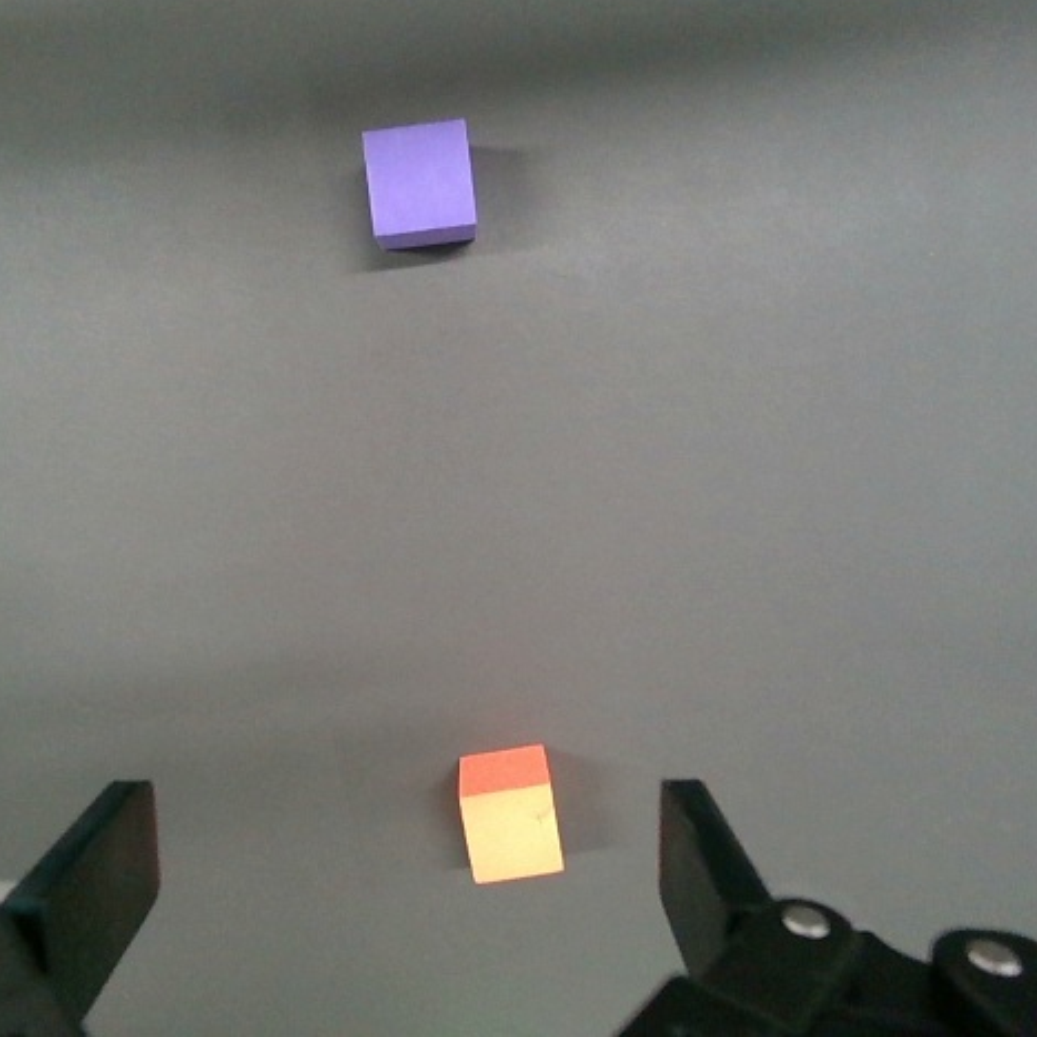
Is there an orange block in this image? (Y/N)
Y.
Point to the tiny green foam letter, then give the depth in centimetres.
The camera can't see the tiny green foam letter from here.
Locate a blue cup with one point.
No blue cup in view, so I can't say.
